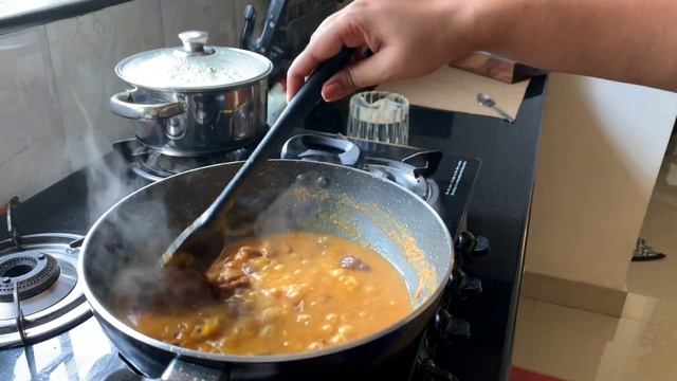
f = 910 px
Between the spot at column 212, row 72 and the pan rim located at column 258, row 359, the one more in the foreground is the pan rim located at column 258, row 359.
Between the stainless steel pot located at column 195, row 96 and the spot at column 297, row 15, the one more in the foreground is the stainless steel pot located at column 195, row 96.
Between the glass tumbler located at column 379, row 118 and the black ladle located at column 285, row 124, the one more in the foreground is the black ladle.
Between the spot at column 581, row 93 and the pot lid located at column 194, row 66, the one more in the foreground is the pot lid located at column 194, row 66.
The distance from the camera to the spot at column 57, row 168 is 39 in.
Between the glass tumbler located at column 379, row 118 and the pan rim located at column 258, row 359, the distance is 22 in.
